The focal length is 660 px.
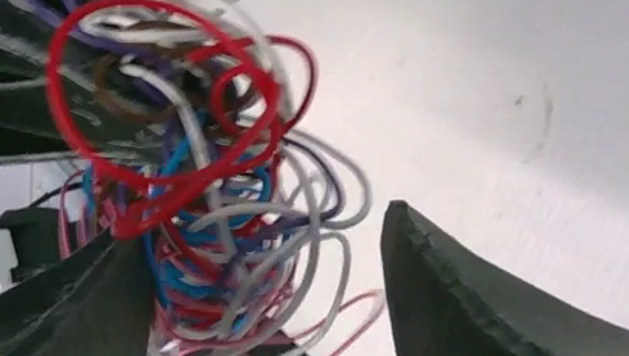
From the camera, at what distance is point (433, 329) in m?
0.10

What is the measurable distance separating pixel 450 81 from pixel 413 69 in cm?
2.6

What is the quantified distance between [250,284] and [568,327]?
0.07 metres

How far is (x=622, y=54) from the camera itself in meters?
0.29

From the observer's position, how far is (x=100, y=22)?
133 millimetres

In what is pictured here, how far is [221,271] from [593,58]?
0.24 m

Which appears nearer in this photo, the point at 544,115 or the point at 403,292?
the point at 403,292

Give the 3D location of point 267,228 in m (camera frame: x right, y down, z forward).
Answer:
(-0.010, 0.010, 0.135)

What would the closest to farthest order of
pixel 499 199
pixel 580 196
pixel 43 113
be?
1. pixel 43 113
2. pixel 580 196
3. pixel 499 199

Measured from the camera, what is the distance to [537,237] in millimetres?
339

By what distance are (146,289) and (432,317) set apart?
0.183ft

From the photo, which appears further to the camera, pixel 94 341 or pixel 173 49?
pixel 173 49

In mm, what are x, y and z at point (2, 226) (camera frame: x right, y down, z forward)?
(-304, 47, 620)

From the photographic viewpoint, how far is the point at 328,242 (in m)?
0.45

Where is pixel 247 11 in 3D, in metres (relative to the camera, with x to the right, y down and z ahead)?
(-0.052, -0.125, 0.478)

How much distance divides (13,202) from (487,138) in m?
0.77

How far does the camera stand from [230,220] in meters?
0.13

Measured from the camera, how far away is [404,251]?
4.97 inches

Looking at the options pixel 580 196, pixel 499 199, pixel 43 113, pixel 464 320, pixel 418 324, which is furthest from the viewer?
pixel 499 199

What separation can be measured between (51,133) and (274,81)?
6.3cm

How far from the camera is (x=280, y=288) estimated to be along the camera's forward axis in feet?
0.45

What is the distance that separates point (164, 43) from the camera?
0.13m
